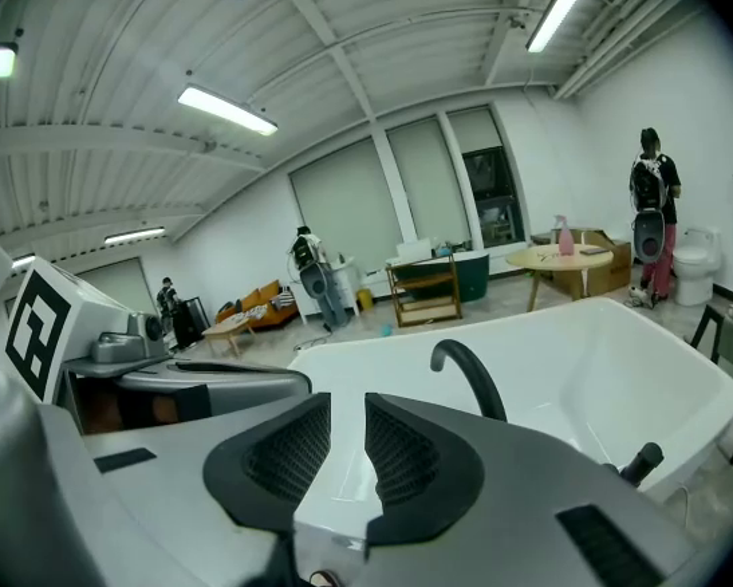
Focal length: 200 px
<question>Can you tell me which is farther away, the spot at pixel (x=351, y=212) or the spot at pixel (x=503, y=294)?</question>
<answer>spot at pixel (x=351, y=212)</answer>
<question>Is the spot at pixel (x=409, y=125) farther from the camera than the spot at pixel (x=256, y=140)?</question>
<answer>yep</answer>
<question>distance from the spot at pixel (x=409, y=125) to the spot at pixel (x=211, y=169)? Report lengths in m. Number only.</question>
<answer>2.96</answer>
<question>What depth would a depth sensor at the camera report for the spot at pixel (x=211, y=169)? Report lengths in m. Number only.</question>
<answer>2.20</answer>
